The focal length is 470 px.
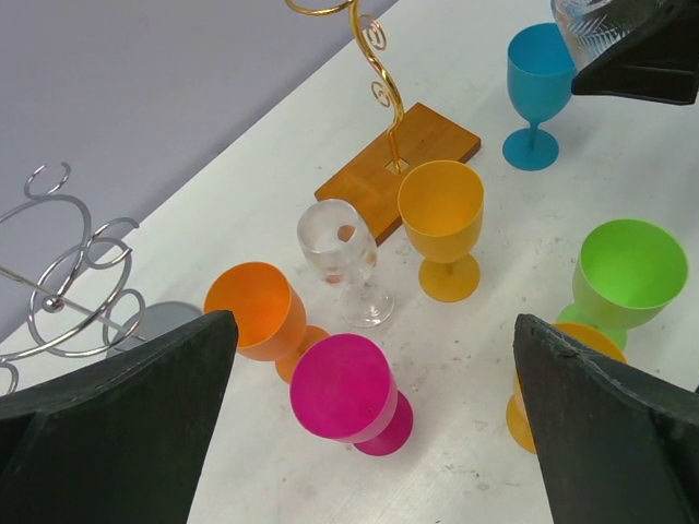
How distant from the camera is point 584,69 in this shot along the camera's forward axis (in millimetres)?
319

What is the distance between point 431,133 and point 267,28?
0.970 ft

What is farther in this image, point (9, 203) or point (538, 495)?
point (9, 203)

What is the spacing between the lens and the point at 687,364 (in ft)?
1.521

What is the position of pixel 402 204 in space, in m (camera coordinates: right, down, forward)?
(0.051, -0.054, 0.445)

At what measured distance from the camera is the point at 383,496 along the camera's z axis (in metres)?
0.478

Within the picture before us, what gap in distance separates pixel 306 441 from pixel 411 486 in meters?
0.124

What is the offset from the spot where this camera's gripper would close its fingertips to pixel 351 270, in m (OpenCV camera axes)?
(-0.005, -0.011, 0.299)

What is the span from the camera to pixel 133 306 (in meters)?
0.660

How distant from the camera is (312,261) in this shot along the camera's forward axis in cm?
43.9

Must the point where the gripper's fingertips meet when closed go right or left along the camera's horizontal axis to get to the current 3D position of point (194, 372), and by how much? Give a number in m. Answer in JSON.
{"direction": "left", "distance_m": 0.046}

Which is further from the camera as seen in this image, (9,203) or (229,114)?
(229,114)

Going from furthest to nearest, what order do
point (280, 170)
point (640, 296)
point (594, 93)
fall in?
point (280, 170), point (640, 296), point (594, 93)

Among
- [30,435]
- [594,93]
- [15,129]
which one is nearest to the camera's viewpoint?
[30,435]

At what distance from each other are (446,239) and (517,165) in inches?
10.67

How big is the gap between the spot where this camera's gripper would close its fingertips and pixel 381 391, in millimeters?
230

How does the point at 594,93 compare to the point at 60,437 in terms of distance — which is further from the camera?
the point at 594,93

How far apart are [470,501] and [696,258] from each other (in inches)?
14.82

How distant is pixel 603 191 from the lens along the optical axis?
579 mm

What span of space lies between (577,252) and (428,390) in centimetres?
24.5

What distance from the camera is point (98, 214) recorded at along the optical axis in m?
0.690

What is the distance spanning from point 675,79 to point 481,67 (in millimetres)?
474

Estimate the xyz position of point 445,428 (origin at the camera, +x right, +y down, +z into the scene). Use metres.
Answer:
(0.102, 0.178, 0.494)

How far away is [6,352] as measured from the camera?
0.673 m

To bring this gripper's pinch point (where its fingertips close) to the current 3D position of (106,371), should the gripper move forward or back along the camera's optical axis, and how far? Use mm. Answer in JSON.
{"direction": "back", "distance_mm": 53}

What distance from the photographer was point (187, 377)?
118 mm

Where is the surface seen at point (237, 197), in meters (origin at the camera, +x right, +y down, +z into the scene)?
(-0.163, -0.095, 0.713)
